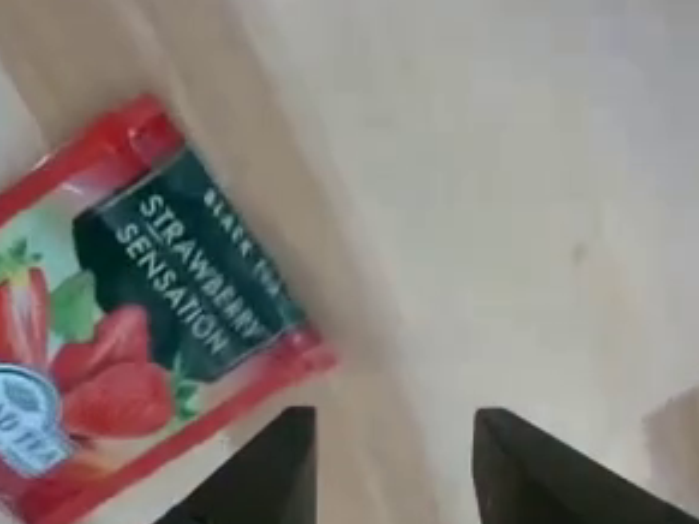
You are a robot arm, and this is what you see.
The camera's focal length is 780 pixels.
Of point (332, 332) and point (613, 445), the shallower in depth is point (332, 332).
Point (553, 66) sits 15 cm from the camera.
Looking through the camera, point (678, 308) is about 18 cm away.
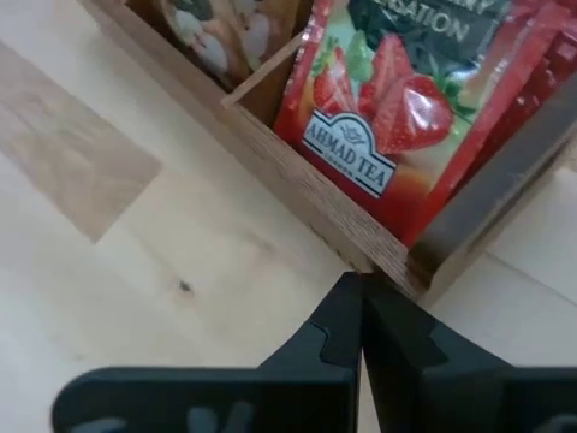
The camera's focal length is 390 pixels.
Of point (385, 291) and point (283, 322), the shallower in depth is point (385, 291).
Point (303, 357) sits 6 cm from the camera.
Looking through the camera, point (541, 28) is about 9 cm away.
